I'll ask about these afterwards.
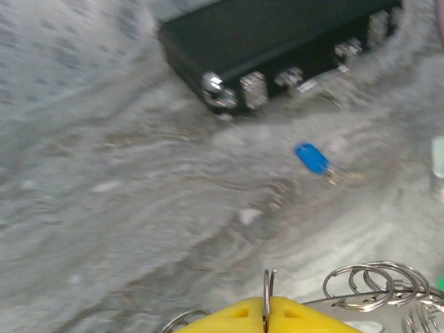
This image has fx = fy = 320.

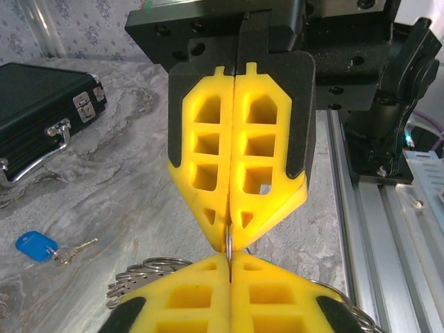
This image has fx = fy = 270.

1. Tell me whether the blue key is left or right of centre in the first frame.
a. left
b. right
b
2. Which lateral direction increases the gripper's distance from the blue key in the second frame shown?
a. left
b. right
b
